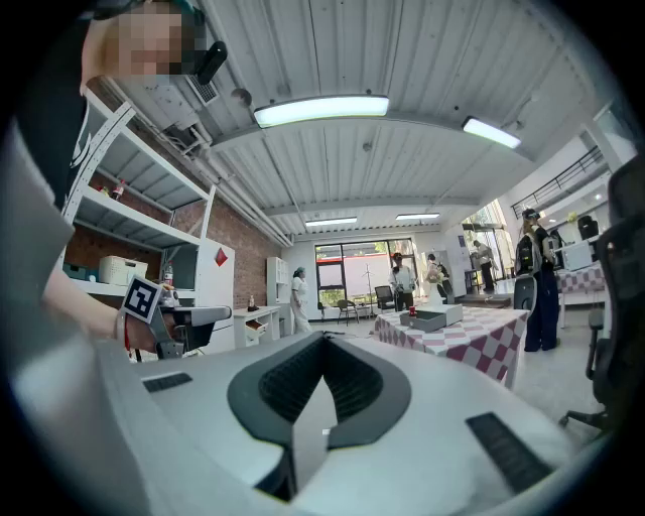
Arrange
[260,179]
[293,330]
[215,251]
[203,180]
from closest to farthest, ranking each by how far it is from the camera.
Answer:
[215,251] → [203,180] → [260,179] → [293,330]

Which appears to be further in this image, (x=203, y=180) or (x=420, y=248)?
(x=420, y=248)

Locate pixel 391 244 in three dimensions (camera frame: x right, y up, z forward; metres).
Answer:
(2.409, 0.324, 5.035)

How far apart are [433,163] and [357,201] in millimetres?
1713

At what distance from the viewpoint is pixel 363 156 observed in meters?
2.089

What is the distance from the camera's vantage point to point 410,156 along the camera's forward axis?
6.638 feet

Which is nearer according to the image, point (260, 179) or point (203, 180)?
point (203, 180)

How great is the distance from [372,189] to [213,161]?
9.243 feet

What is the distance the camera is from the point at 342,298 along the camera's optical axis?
4.875 meters

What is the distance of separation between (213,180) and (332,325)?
4230 millimetres

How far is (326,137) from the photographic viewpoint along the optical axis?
5.734 feet

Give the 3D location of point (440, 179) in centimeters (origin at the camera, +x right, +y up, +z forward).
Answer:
(245.2, 153.2, 249.3)

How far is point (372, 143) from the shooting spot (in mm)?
1840

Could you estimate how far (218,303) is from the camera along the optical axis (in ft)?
4.306

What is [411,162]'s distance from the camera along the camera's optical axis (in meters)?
2.145

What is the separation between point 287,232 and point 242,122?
12.174 feet

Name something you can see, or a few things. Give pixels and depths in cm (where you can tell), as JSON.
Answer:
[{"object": "red bottle", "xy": [412, 311], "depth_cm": 71.8}, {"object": "box", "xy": [433, 318], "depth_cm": 59.1}, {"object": "table", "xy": [474, 335]}]

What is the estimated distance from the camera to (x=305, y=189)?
287.4 cm
